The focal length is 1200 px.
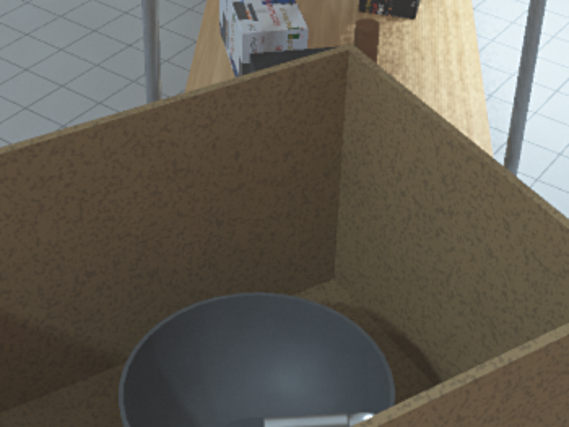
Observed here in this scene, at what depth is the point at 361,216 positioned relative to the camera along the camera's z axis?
0.905 meters

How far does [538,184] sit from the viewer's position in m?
1.089

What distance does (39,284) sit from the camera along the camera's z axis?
813 mm

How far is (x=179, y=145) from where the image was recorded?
2.653 ft

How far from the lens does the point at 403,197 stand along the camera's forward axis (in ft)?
2.762

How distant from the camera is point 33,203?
2.529 ft

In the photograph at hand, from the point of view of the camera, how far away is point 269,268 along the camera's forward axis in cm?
92.9

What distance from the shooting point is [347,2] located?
1.317 m
